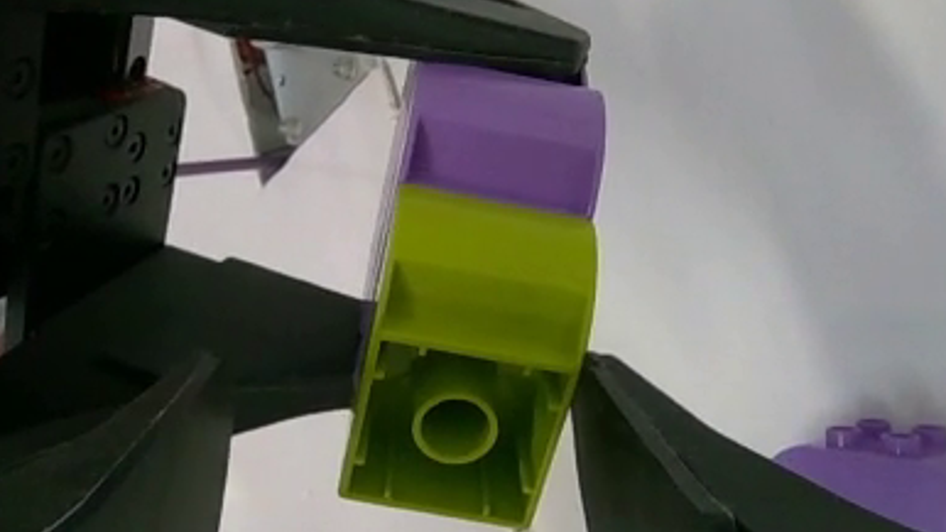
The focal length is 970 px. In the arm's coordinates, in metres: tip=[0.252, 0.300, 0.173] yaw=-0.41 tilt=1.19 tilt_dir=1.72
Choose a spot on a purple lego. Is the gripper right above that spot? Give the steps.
Purple lego: at (920, 479)
Going straight down, the gripper lands at: (399, 375)
Offset right in the image ≈ 0.003 m
Offset up in the image ≈ -0.036 m
Image right, in the arm's axes = (cos(yaw), sin(yaw)) = (cos(-0.41), sin(-0.41)) = (0.917, -0.399)
Image up, in the arm's axes = (-sin(yaw), cos(yaw)) = (0.399, 0.917)
Move = offset right · image right + offset up · image up = 0.003 · (0.917, -0.399) + (-0.036) · (0.399, 0.917) = (-0.012, -0.034) m
Goal = tip + move = (0.252, 0.300) + (-0.012, -0.034) = (0.240, 0.266) m
Length of the move = √((-0.012)² + (-0.034)²) = 0.036 m
Lined up (within 0.02 m)? 0.036 ≥ 0.02, so no
